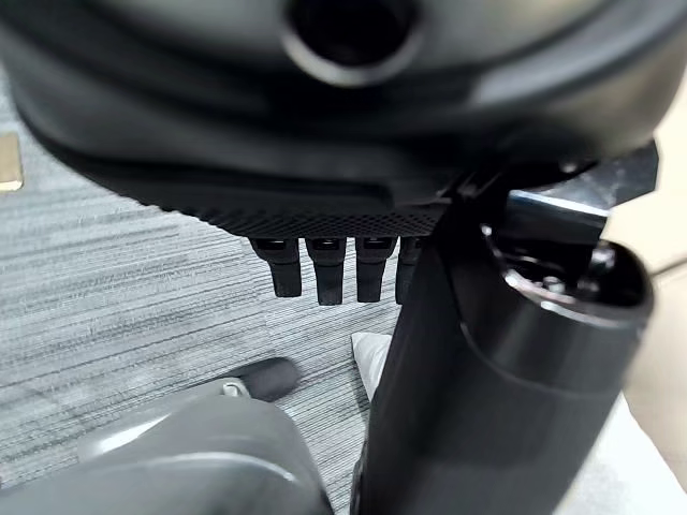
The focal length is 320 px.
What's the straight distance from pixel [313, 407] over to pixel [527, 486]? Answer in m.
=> 0.583 m.
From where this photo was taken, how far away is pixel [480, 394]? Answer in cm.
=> 5.8 cm.
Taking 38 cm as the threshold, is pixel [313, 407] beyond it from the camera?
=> Yes.
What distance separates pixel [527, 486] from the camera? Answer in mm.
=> 65 mm.
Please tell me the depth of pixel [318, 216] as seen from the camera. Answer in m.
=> 0.074 m.
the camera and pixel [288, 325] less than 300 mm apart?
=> No.
